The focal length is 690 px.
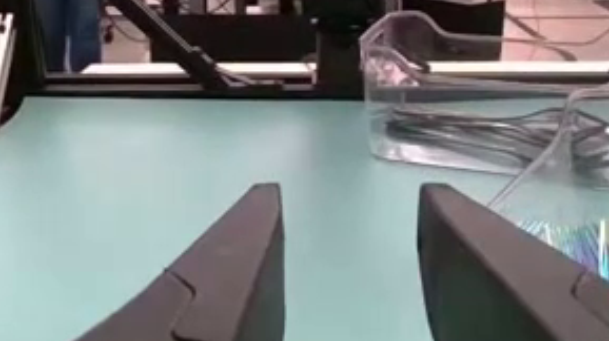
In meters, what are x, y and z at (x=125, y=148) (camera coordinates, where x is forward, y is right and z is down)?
(0.638, -0.169, -0.022)

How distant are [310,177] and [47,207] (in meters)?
0.211

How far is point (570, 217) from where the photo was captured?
503 millimetres

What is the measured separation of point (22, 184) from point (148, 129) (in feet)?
0.487

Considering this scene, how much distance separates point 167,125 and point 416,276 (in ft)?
1.147

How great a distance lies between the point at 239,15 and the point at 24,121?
1281 mm

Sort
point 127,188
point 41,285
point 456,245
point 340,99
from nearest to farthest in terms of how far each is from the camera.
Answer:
1. point 456,245
2. point 41,285
3. point 127,188
4. point 340,99

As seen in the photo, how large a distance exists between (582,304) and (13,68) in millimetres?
798

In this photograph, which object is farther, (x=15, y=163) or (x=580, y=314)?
(x=15, y=163)

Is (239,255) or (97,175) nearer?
(239,255)

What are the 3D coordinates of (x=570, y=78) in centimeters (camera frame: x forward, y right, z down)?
(80.4, 31.1, -10.9)

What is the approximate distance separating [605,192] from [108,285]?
0.378 m

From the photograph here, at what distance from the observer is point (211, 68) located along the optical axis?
0.783 meters

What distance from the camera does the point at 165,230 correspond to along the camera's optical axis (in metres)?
0.490

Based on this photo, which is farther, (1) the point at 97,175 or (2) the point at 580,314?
(1) the point at 97,175

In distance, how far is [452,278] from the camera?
9.1 centimetres

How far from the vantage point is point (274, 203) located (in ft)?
0.314

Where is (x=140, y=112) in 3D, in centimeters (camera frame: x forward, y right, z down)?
(72.6, -17.7, -6.3)

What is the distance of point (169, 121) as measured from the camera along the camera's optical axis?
0.704 m

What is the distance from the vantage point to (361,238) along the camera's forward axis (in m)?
0.476

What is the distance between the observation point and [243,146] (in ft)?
2.101

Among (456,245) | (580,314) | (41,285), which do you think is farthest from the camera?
(41,285)

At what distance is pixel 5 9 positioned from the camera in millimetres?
753
